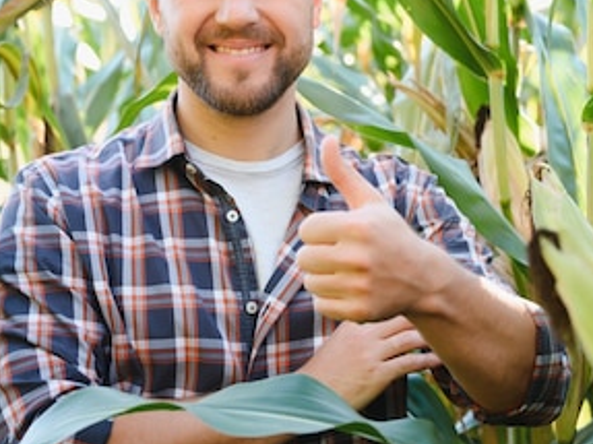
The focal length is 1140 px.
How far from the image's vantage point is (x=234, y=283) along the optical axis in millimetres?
1161

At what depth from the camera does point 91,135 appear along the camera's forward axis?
6.00 feet

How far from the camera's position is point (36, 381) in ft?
3.36

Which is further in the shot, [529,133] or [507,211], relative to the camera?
[529,133]

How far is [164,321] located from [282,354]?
121 mm

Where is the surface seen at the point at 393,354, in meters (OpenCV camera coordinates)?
(0.09, 0.12, 1.03)

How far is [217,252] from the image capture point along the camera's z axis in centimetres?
117

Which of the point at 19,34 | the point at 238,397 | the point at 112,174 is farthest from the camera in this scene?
the point at 19,34

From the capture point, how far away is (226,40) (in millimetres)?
1200

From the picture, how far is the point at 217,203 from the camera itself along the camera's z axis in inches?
47.0

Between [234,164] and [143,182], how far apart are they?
0.36ft

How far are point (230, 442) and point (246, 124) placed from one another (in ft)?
1.24

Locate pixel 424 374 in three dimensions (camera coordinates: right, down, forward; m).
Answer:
(0.16, 0.19, 1.41)

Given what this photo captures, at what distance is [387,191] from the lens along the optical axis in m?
1.25

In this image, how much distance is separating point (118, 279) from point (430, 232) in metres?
0.33

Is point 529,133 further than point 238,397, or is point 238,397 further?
point 529,133

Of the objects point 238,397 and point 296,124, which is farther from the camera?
point 296,124

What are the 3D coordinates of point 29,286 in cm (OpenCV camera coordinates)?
(-25, 6, 109)

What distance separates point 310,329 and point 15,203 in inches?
12.4

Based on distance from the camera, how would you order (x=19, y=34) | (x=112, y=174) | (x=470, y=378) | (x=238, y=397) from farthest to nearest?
(x=19, y=34), (x=112, y=174), (x=470, y=378), (x=238, y=397)

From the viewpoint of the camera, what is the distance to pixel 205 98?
1.21m

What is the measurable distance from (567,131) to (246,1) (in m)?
0.36

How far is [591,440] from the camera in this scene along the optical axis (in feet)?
3.23
